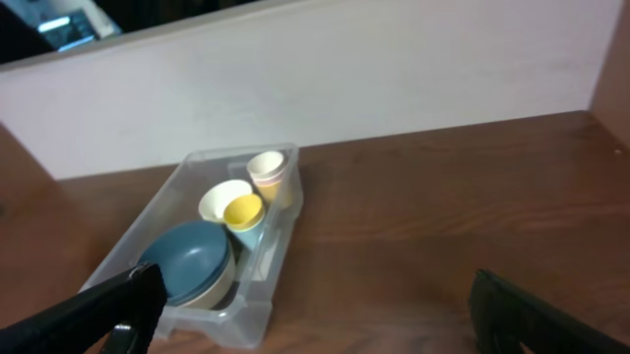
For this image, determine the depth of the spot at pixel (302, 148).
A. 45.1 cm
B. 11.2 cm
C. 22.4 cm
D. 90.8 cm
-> D
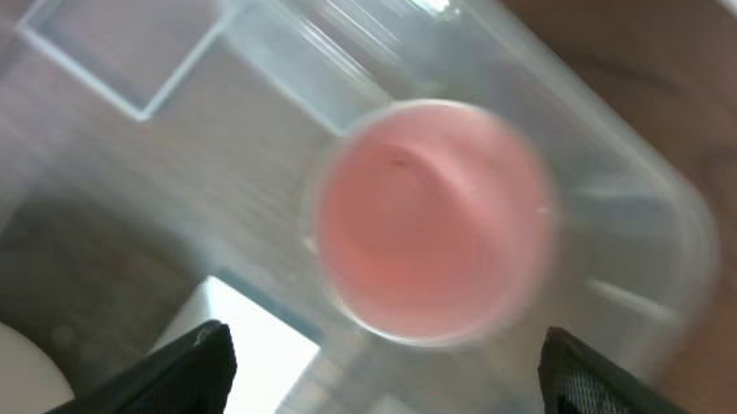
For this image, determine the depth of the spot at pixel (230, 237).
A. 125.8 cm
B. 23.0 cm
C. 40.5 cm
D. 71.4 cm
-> B
